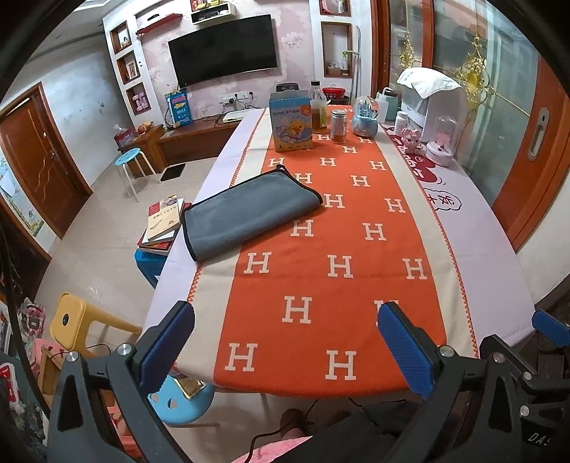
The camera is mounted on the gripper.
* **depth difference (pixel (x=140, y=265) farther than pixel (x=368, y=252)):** 415 millimetres.
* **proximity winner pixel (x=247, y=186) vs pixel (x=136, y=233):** Pixel (x=247, y=186).
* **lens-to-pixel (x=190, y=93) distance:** 1915 millimetres.
